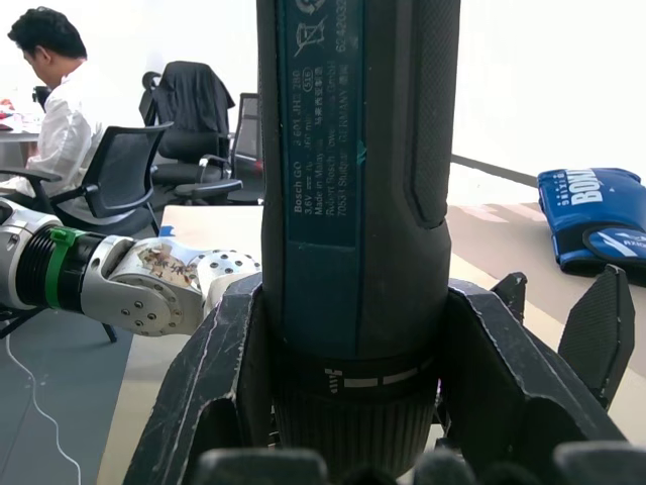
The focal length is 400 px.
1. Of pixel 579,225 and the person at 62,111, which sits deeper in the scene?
person at 62,111
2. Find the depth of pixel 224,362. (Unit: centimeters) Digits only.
6.0
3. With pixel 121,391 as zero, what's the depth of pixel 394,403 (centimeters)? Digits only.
-19.8
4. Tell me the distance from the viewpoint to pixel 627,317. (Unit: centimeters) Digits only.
15.6
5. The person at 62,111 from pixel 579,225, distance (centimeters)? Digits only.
150.5
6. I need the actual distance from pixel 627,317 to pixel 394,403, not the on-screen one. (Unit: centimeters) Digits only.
13.3
